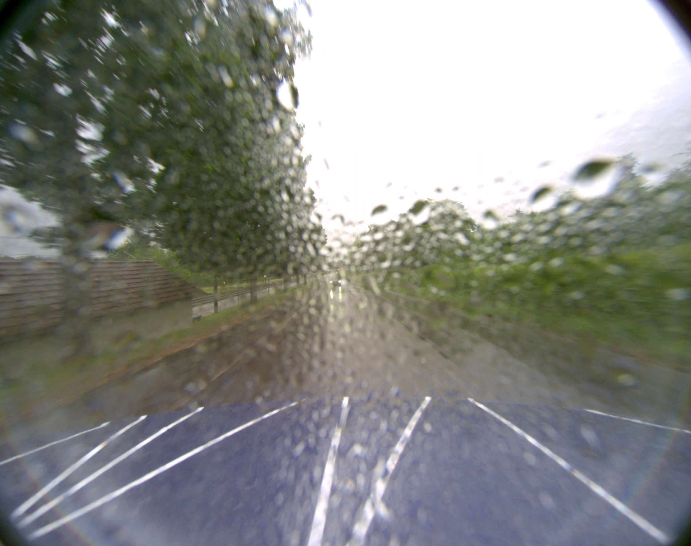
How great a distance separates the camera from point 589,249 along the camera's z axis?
13549 millimetres

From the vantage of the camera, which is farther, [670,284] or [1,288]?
[1,288]

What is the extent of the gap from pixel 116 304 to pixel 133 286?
75.0 inches

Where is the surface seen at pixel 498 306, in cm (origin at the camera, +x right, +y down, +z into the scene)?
(562, 114, 900)

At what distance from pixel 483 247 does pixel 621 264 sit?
21591 millimetres

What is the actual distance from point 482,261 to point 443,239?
1290 centimetres

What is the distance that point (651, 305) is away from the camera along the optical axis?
4.76 metres

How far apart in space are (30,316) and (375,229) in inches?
2465

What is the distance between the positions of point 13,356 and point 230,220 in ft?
20.5

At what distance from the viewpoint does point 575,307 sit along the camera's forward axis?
5971 mm

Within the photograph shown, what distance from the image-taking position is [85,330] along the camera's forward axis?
487cm

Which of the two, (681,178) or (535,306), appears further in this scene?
(681,178)

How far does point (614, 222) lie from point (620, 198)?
1.23 meters

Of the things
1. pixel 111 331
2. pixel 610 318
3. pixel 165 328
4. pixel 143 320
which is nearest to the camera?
pixel 610 318

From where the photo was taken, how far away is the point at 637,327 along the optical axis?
485 cm

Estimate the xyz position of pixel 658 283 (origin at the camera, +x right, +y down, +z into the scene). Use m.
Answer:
(6.43, 0.17, 5.00)

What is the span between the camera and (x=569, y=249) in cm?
1424

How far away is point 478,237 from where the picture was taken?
1194 inches

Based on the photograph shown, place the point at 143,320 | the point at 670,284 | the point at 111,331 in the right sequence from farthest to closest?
the point at 143,320 → the point at 111,331 → the point at 670,284

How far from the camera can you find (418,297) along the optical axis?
16.1 meters

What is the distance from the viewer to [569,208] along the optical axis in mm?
14802

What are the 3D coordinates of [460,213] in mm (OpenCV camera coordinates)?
(16934, -9319, 36212)

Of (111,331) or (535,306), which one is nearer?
(535,306)
